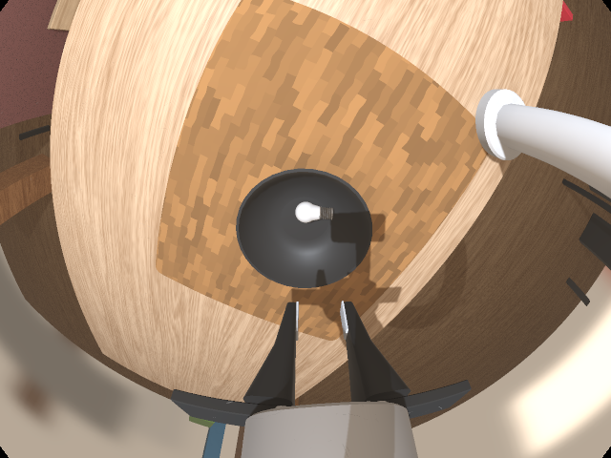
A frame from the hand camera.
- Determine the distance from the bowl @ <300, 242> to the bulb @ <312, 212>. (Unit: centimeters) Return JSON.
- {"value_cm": 5.6}
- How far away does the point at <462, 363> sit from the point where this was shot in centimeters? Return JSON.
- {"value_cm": 188.7}
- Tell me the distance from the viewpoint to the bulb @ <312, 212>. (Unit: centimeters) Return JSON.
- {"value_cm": 24.3}
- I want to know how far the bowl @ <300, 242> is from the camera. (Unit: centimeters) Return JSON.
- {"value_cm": 28.5}
